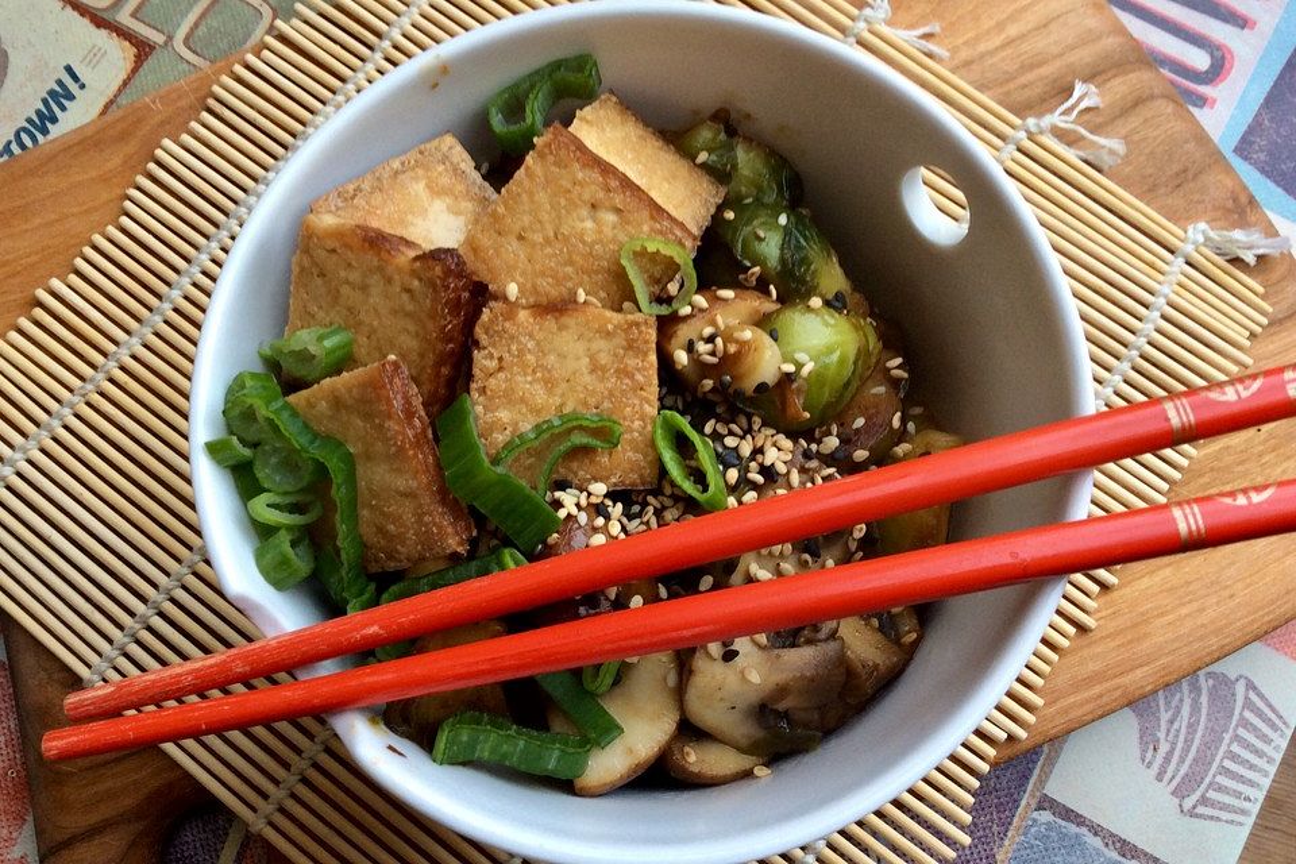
Between the white knotted string at (1068,123) and the golden brown tofu slice at (566,228), which is at greater depth?
A) the white knotted string
B) the golden brown tofu slice
A)

What would the green vegetable piece at (338,465) measure tip to tip?
A) 0.09 m
B) 0.18 m
C) 0.04 m
D) 0.02 m
C)

what's the real distance the bamboo mat string tie at (145,616) to the sliced mushroom at (759,689)
A) 0.12 m
B) 0.06 m
C) 0.26 m
A)

